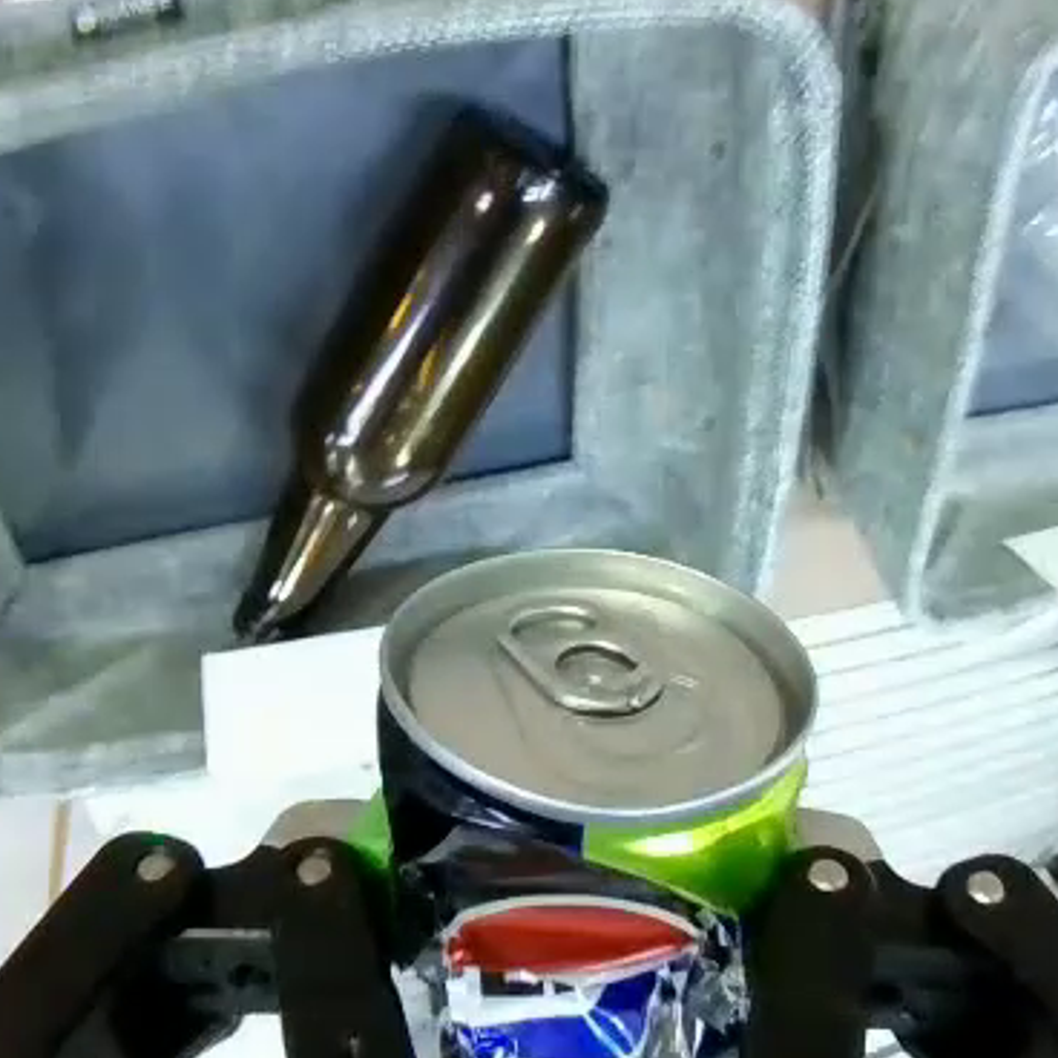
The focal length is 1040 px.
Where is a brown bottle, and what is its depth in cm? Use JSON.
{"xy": [493, 231], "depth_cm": 29.1}
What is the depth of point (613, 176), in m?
0.314
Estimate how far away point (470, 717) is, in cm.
11.2
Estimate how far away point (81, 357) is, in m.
0.327
